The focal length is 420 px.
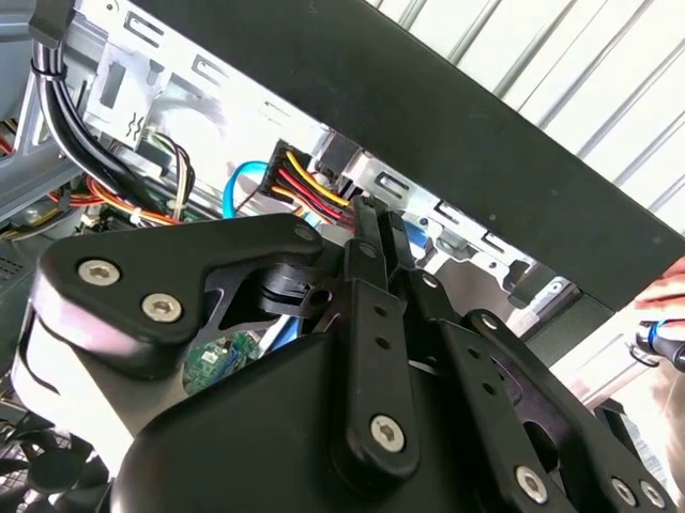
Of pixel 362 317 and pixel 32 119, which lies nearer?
pixel 362 317

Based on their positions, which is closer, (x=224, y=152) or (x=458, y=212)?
(x=458, y=212)

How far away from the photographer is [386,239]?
0.491 feet

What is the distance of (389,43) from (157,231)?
0.083 meters

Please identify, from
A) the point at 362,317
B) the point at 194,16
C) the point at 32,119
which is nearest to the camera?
the point at 362,317

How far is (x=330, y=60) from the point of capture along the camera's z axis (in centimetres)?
12.4

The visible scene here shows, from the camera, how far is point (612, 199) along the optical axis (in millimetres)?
141

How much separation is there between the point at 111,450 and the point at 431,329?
0.072m

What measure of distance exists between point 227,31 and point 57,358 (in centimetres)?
9.8

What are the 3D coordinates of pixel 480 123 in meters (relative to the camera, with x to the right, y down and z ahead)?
(0.043, -0.041, 0.131)

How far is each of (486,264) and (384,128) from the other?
75mm

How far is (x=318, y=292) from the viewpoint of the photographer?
11.5 centimetres

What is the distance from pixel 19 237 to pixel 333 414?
14.35 inches

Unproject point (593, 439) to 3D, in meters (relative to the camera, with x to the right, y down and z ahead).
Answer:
(0.054, 0.040, 0.089)

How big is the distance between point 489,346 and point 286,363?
5.9 cm

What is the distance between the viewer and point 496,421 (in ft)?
0.249

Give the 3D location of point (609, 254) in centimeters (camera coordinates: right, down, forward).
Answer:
(9.7, 0.0, 15.1)

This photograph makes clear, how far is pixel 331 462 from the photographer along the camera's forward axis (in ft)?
0.208

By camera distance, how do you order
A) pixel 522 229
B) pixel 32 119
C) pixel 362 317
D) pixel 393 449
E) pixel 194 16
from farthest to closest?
pixel 32 119, pixel 522 229, pixel 194 16, pixel 362 317, pixel 393 449

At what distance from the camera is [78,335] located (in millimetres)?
68

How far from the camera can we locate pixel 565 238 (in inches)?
5.86

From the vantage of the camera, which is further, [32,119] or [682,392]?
[682,392]

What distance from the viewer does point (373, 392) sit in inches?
2.76
